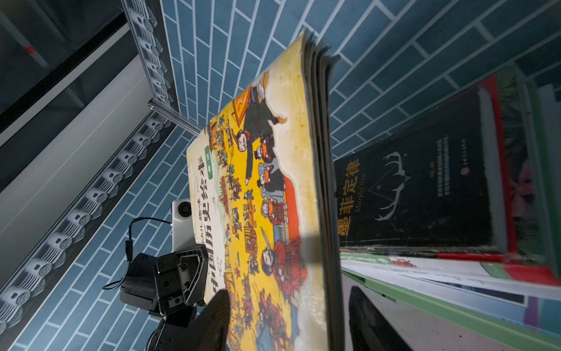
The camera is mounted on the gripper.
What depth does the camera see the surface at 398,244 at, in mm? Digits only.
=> 195
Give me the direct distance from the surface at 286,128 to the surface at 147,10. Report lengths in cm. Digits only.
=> 59.2
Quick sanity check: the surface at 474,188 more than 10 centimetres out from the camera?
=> Yes.
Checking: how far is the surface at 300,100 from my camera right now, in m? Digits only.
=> 0.104
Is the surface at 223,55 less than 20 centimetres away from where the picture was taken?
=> No.
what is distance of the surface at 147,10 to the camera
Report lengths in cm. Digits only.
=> 48.8
